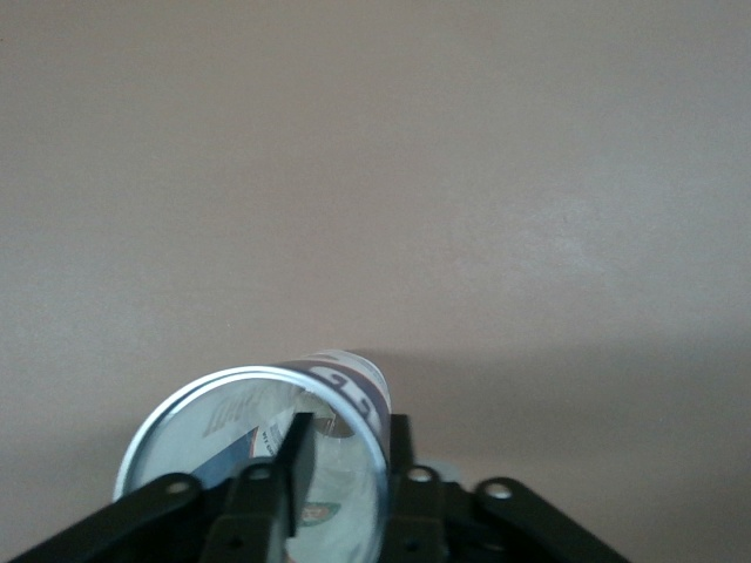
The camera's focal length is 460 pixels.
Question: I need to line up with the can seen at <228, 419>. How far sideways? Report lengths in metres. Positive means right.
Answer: -0.050

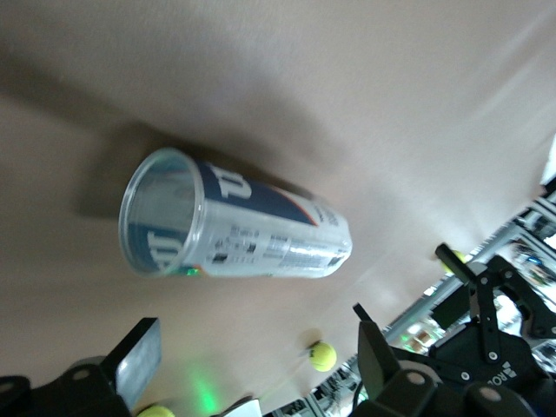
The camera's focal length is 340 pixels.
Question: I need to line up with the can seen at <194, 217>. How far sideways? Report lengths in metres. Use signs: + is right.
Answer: -0.035

